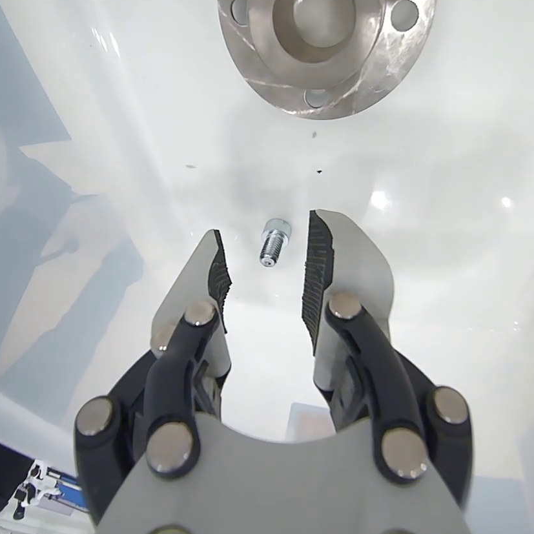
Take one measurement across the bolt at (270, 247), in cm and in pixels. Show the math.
Actual span: about 2.3 cm
Edge pixels: (262, 265), (283, 219)
Span in the image = sqrt((283 - 262)^2 + (265 - 219)^2) = 51 px
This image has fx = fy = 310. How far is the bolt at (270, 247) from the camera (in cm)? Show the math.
Depth = focal length * actual span / span in the image = 310 * 2.3 / 51 = 14.0 cm
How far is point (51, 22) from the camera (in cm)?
9.9
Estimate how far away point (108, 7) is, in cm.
9.3
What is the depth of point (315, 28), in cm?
7.6
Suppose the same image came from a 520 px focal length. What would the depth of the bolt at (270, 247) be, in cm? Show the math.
Depth = focal length * actual span / span in the image = 520 * 2.3 / 51 = 23.5 cm
